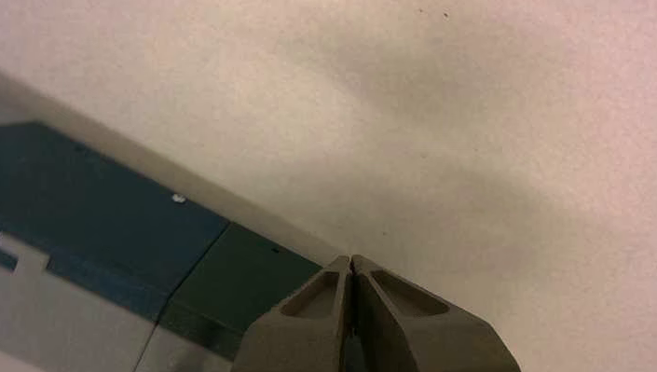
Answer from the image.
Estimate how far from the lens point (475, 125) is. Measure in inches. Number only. 7.0
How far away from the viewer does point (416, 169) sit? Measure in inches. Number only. 7.2
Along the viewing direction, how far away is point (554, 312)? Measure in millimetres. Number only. 199
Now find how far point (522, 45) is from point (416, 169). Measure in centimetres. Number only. 6.8
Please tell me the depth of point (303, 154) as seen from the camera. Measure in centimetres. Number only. 18.4
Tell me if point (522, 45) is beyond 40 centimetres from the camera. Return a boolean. false
